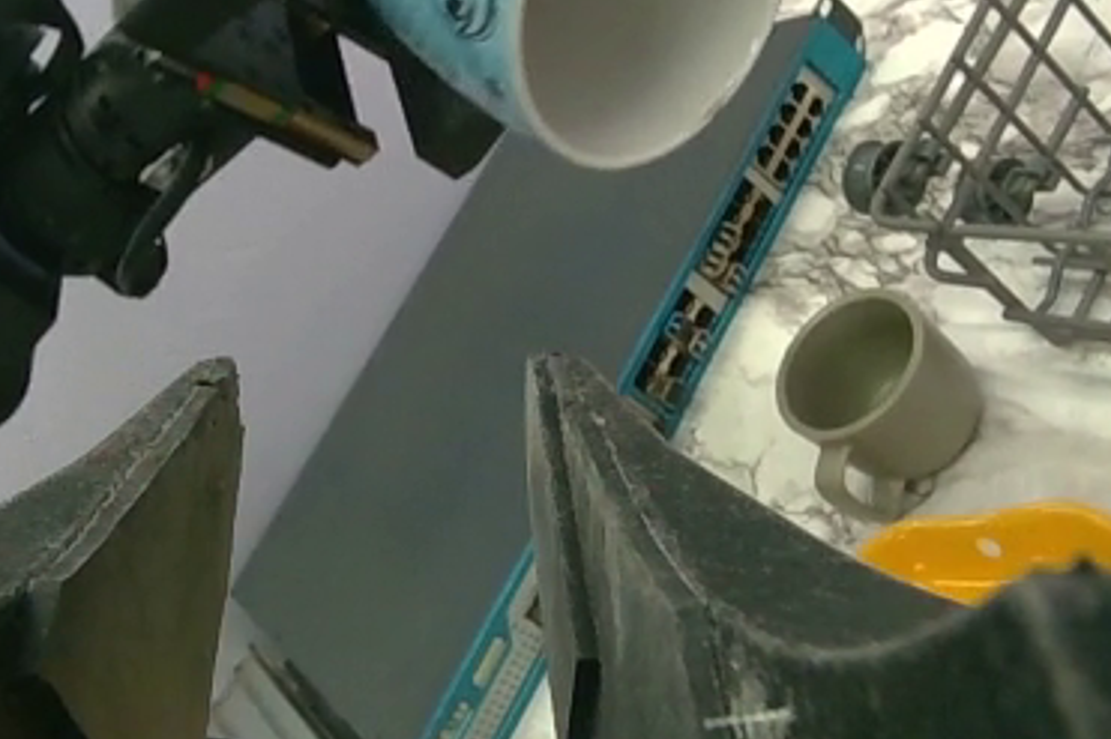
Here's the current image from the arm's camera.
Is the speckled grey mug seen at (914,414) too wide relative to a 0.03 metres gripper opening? yes
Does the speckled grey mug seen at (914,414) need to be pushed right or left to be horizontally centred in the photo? left
